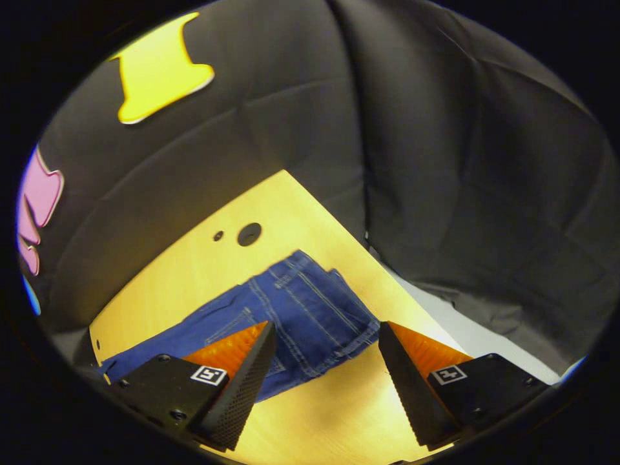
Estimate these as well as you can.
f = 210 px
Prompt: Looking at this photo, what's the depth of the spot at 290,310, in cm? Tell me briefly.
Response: The spot at 290,310 sits 23.8 cm from the camera.

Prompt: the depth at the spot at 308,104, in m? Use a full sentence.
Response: The camera sees the spot at 308,104 at a depth of 0.351 m.

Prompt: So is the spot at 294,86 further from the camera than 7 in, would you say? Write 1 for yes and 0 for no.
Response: 1

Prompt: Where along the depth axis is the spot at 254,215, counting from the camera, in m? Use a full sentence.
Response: The z-distance from the camera to the spot at 254,215 is 0.410 m.

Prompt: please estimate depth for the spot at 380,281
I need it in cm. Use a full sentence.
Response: The spot at 380,281 lies at roughly 25.1 cm from the camera.

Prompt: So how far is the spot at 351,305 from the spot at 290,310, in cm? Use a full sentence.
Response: The actual distance between the spot at 351,305 and the spot at 290,310 is close to 7.5 cm.

